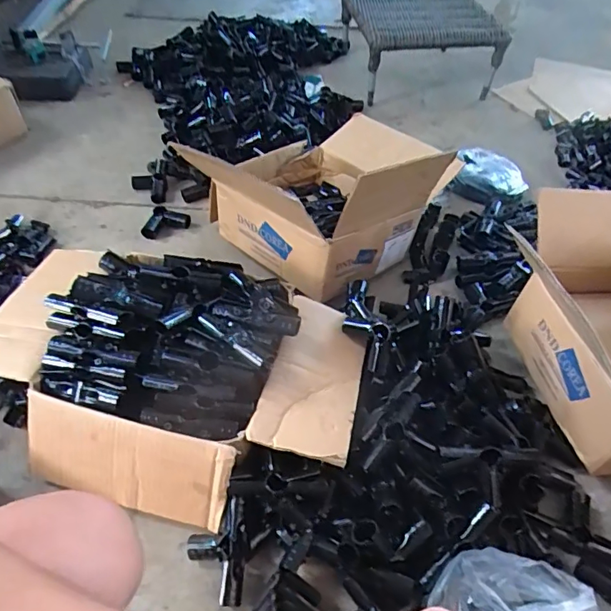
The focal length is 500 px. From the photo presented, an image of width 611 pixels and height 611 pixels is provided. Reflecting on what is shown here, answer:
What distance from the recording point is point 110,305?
0.725m

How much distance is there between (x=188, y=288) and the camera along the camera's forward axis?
77.7cm

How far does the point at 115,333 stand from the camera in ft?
2.321

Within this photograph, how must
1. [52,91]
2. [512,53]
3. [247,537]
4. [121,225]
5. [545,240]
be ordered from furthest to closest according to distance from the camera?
[512,53] → [52,91] → [121,225] → [545,240] → [247,537]

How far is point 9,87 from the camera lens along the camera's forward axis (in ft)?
4.304

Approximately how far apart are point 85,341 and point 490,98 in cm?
146.7

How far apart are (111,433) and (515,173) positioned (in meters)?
1.105

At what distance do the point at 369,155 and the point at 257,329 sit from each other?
61.6 cm

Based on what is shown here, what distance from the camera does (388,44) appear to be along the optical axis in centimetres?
143.6

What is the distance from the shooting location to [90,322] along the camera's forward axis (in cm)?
71.2

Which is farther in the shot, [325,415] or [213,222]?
[213,222]

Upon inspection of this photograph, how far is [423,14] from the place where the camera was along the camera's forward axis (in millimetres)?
1462

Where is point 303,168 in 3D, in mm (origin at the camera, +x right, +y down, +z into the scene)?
(-4, -317, 1157)

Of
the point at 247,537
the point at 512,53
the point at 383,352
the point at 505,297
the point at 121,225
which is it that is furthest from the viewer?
the point at 512,53

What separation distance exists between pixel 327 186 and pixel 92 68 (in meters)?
1.200

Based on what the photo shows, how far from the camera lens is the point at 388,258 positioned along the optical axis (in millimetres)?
1013

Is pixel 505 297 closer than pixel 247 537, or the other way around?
pixel 247 537

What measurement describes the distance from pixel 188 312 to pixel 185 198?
0.542 m

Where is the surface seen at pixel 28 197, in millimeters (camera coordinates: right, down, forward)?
(-676, -263, 1220)

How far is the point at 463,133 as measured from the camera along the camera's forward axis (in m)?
1.470

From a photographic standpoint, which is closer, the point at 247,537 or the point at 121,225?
the point at 247,537

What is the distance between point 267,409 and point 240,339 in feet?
0.342

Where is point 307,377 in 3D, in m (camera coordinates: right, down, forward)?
(0.002, 0.107, 0.739)
